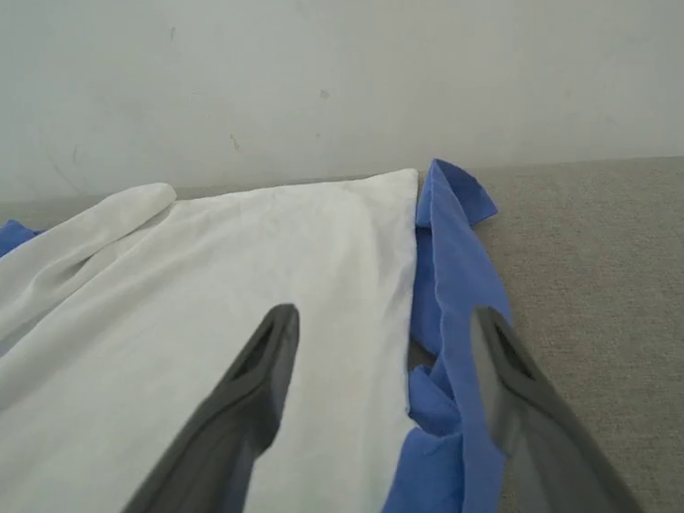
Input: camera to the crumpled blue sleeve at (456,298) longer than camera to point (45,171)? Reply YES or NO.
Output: NO
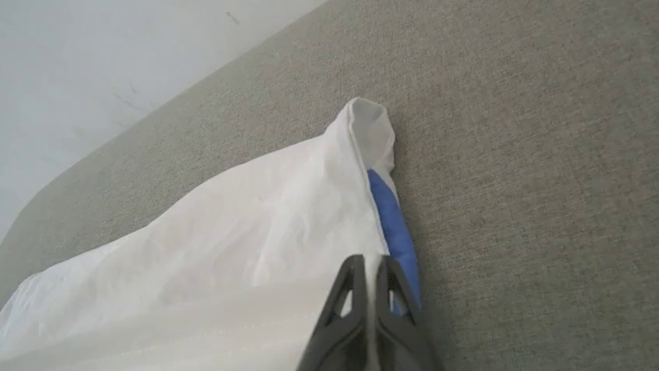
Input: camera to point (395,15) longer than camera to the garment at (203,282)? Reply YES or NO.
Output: YES
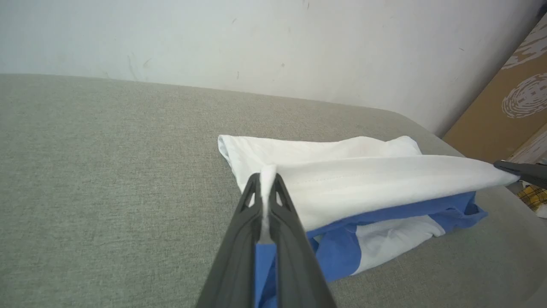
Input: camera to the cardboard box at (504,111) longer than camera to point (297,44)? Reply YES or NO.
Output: YES
